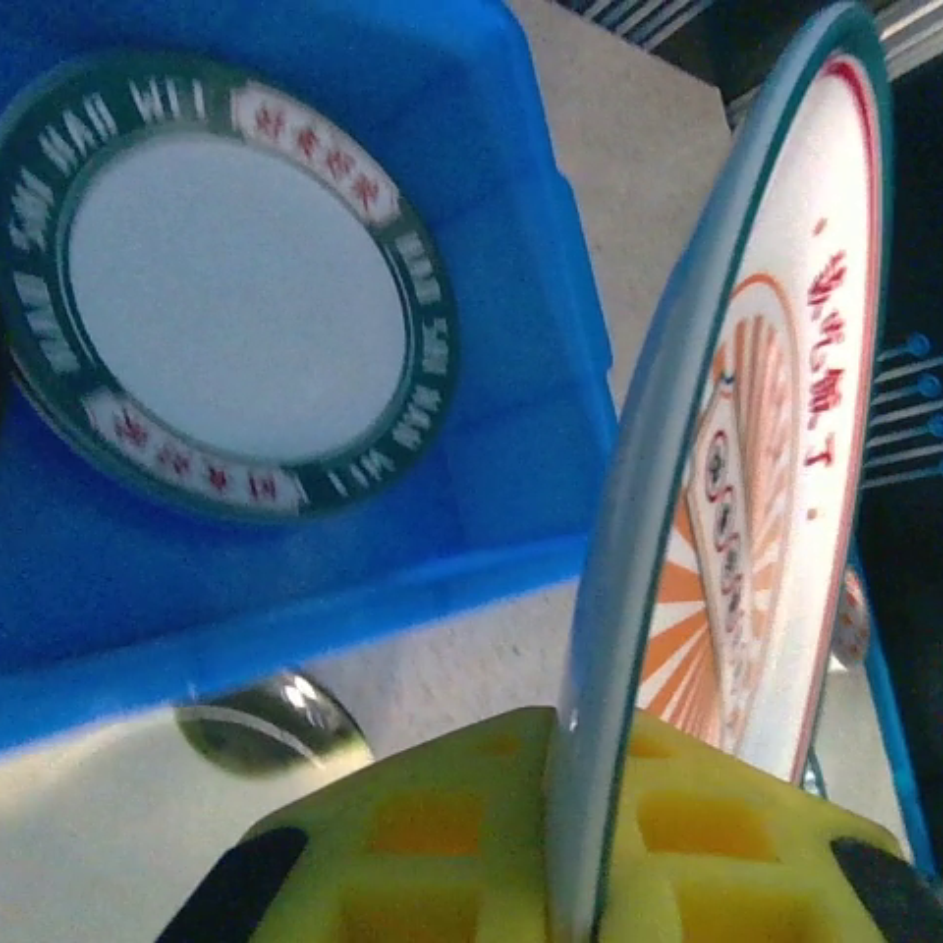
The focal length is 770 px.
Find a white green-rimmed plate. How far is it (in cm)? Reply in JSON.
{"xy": [222, 285], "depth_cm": 29.1}
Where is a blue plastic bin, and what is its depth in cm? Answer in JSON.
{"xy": [87, 600], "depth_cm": 24.4}
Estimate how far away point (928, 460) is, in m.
0.668
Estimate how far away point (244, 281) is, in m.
0.298
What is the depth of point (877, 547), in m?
0.704
